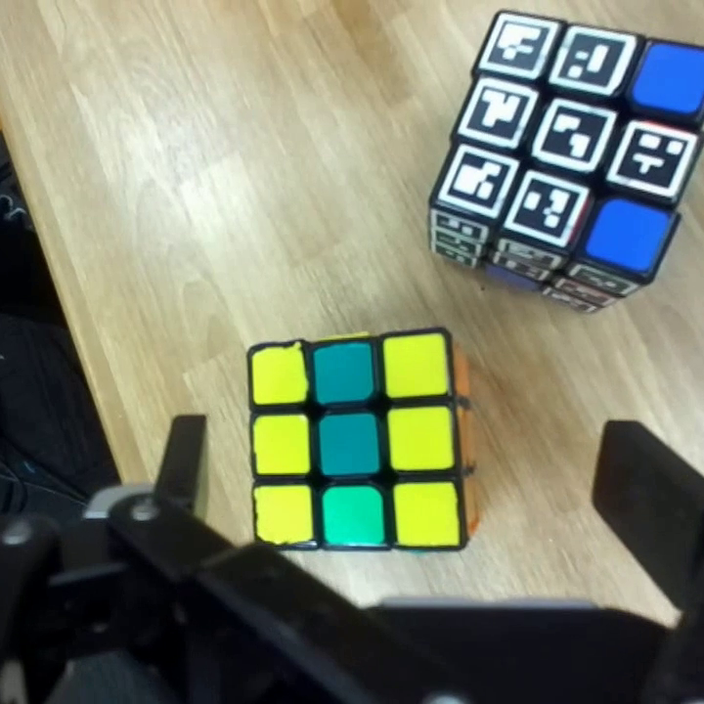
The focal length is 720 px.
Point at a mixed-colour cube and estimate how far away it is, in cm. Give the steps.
Pixel: (363, 456)
Edges: (251, 446), (468, 438)
Size in the image = √((468 − 251)² + (446 − 438)²) = 217 px
Actual size ≈ 5.4 cm
Depth = focal length × actual size ÷ size in the image = 720 × 5.4 ÷ 217 = 17.9 cm
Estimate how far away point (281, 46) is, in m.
0.258
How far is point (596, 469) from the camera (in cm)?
16.1
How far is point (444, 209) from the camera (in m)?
0.174
